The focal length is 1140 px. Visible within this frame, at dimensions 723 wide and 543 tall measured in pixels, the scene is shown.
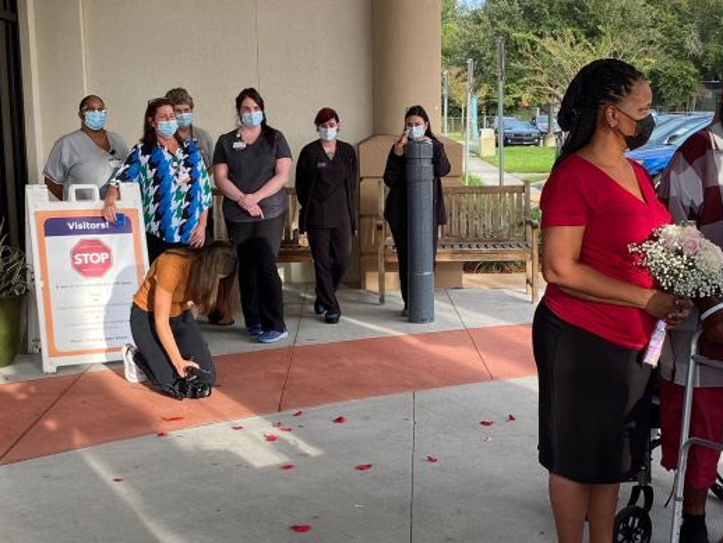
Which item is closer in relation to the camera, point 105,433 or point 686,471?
point 686,471

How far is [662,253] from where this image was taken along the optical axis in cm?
385

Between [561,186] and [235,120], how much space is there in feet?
28.4

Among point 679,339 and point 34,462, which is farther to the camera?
point 34,462

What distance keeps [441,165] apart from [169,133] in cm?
279

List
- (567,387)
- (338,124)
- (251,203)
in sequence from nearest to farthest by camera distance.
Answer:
(567,387), (251,203), (338,124)

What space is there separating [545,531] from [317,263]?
541 cm

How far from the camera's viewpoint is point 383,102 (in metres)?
11.9

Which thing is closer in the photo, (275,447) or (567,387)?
(567,387)

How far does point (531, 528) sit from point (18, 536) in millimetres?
2316

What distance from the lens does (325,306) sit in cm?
1025

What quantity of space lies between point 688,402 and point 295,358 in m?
4.72

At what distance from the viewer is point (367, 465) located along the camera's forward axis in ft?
20.1

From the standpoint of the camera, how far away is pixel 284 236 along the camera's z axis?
35.9ft

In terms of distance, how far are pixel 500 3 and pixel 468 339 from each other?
36.3 metres

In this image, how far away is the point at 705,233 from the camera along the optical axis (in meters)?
4.55

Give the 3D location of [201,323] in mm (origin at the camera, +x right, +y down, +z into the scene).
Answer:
(-1403, 459, 10189)

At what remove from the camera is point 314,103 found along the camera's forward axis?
12.0 meters

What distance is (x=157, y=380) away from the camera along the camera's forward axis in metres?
7.72

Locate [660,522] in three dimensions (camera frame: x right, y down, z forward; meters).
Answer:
(1.38, 1.15, 5.16)

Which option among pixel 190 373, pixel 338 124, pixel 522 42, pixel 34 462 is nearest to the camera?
pixel 34 462

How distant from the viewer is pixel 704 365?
4512 millimetres

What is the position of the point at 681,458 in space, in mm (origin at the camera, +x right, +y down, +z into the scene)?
(1261, 736, 4420)
